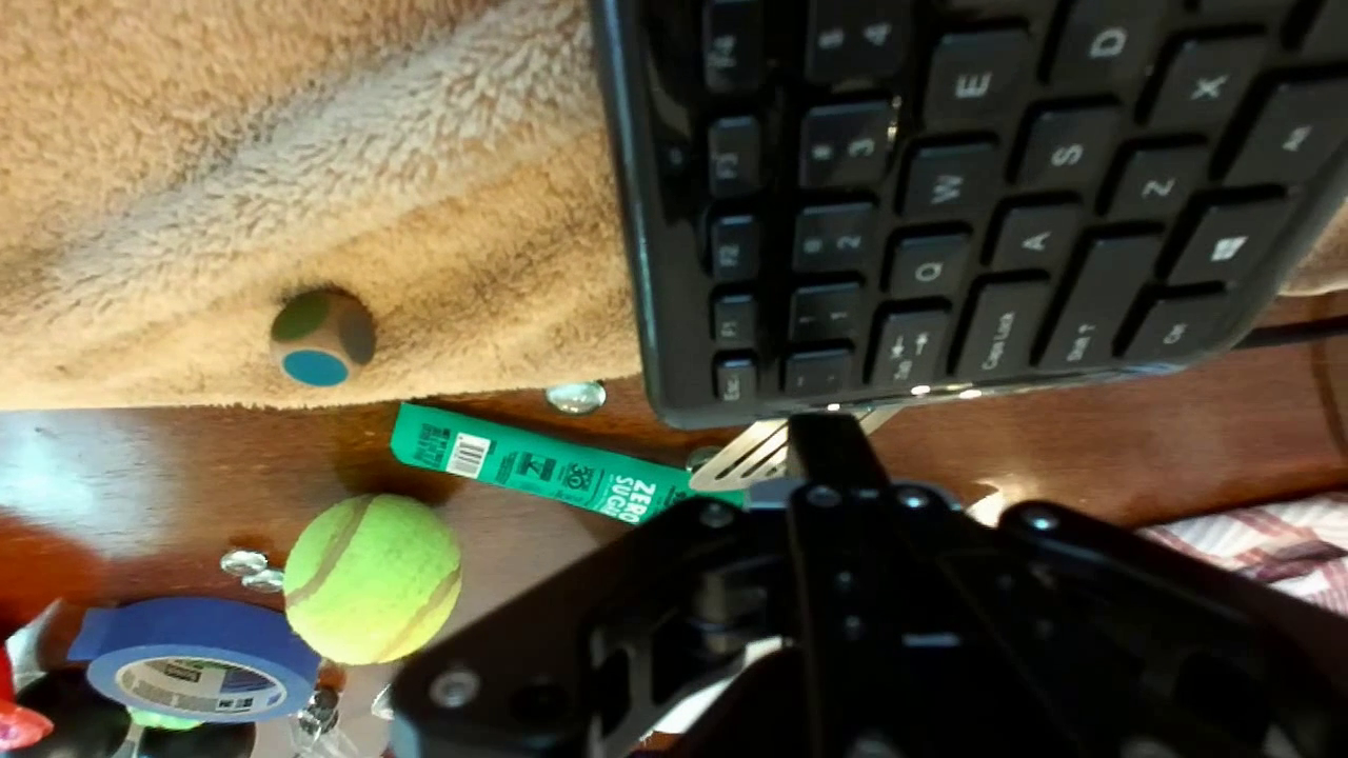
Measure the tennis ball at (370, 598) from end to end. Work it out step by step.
Physical size ≈ 6.1 cm
Endpoints: (370, 495), (370, 664)
Size in the image = 664 - 495 = 169 px
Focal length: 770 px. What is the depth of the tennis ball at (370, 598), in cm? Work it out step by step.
Depth = focal length · physical size / size in the image = 770 · 6.1 / 169 = 27.8 cm
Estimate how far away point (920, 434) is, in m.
0.284
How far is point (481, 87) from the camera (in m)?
0.138
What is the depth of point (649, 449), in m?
0.285
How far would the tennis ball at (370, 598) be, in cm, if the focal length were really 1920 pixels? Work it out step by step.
Depth = focal length · physical size / size in the image = 1920 · 6.1 / 169 = 69.3 cm
